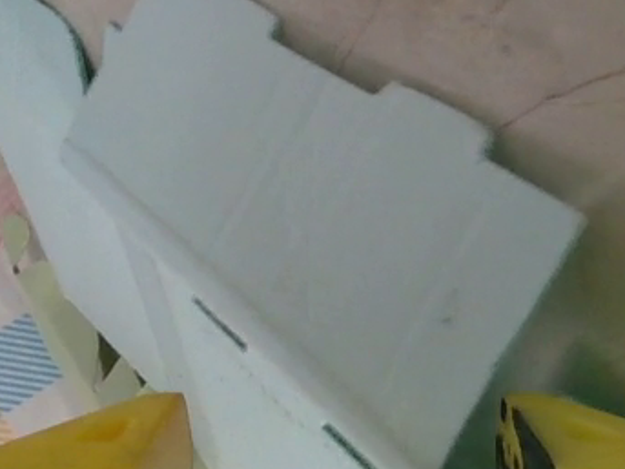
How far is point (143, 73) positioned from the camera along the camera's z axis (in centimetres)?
13.9

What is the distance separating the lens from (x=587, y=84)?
0.077 m

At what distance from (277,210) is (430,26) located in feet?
0.129

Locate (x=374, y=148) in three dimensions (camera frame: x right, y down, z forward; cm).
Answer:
(0.9, -1.3, 10.4)

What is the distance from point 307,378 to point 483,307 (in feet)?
0.100

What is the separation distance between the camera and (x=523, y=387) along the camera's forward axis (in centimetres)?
11.8

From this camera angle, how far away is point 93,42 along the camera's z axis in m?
0.196

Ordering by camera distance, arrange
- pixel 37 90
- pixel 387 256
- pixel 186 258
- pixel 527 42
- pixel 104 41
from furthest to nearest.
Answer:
1. pixel 37 90
2. pixel 104 41
3. pixel 186 258
4. pixel 387 256
5. pixel 527 42

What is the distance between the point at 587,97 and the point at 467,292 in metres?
0.029

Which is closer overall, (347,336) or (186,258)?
(347,336)

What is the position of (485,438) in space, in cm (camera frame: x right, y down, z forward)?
(2.6, 3.0, 10.9)

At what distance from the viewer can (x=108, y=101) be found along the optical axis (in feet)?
0.475

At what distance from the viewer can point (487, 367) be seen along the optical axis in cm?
9.1

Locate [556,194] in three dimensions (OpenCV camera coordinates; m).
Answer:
(0.031, -0.005, 0.089)

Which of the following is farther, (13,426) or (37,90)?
(13,426)

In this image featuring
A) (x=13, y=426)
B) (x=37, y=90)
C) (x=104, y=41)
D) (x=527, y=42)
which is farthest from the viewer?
(x=13, y=426)

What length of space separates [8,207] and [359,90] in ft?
1.476

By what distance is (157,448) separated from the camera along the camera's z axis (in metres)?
0.081

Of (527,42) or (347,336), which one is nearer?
(527,42)

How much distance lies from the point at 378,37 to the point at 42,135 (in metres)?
0.171

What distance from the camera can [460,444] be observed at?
97 millimetres

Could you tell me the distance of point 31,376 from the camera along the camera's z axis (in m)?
0.840

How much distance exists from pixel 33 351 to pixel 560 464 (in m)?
0.858
